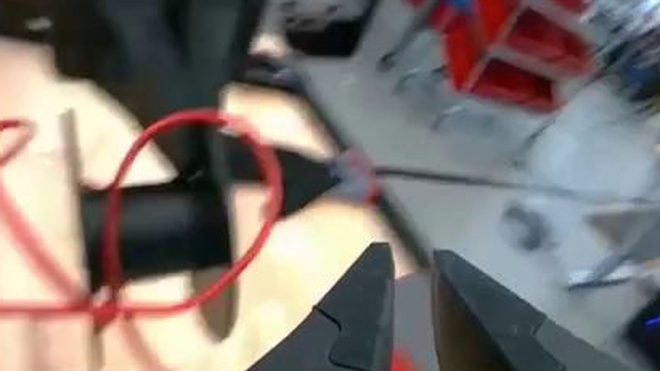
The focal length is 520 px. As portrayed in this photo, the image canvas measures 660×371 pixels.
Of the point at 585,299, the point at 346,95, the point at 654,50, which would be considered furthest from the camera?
the point at 654,50

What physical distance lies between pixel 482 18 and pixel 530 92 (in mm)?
717

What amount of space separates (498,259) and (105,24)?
2.275 m

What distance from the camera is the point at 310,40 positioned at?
0.769ft

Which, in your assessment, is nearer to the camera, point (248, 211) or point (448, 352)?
point (448, 352)

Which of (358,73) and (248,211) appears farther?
(358,73)

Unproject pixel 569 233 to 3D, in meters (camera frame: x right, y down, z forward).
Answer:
(1.360, 0.273, 2.853)

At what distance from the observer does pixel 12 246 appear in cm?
35.9

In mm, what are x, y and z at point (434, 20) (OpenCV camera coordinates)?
(686, -1083, 3336)

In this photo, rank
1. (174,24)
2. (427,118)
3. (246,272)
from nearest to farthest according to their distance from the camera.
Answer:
(174,24)
(246,272)
(427,118)

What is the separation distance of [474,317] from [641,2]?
3910 mm

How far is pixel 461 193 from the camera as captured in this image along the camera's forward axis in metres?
2.597

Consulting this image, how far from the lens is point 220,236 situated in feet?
0.444

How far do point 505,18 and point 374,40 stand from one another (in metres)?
1.087

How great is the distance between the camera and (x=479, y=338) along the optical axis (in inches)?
2.87

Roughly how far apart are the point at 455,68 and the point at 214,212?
3.172 m

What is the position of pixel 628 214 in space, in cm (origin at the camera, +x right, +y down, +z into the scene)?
(199.2, 19.3, 331.3)

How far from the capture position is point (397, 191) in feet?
7.501

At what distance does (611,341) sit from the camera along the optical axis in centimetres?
215.4

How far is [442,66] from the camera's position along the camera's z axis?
3356 mm

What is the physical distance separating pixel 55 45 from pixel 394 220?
44.7 centimetres

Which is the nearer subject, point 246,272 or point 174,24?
point 174,24

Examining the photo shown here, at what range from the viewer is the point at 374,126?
271.8 cm
